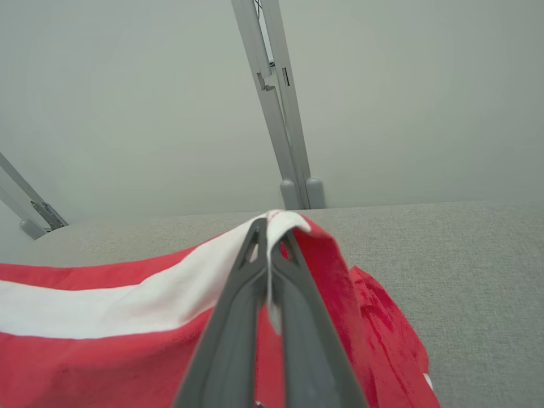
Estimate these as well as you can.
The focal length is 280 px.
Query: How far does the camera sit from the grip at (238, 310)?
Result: 0.067 meters.
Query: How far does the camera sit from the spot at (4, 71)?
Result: 0.684 meters.
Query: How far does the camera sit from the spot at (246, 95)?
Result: 0.593 meters.
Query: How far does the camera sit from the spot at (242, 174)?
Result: 0.734 meters.
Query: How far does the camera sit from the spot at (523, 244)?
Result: 0.293 meters.
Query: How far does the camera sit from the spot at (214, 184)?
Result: 0.781 meters.
